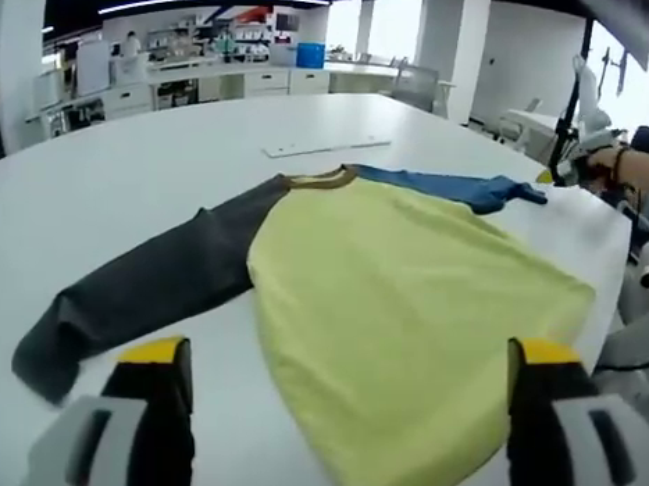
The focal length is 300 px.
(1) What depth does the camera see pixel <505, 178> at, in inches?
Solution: About 19.2 in from the camera.
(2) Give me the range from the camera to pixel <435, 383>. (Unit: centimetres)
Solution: Looks like 19.9 cm.
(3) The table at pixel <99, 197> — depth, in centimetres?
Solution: Looks like 37.6 cm.
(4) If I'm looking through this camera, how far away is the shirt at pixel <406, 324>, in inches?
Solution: Close to 9.6 in.
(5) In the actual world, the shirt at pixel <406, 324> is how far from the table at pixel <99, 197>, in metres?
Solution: Best guess: 0.485 m.
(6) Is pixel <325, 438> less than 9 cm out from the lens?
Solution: No
